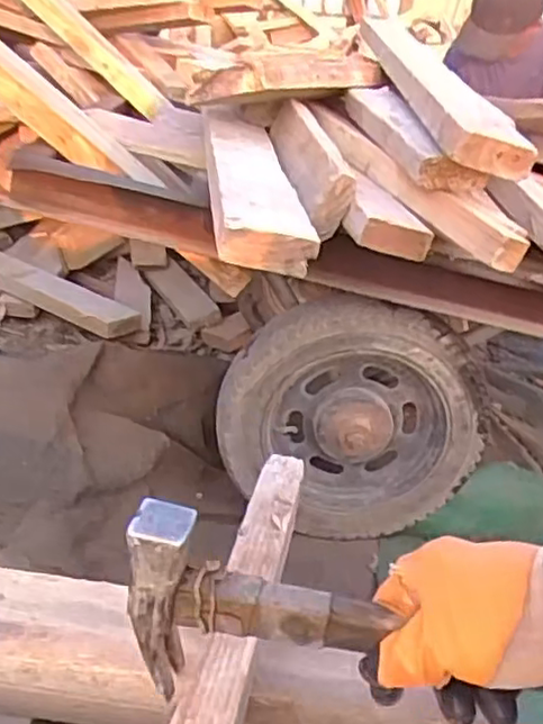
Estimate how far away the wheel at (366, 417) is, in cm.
106.7
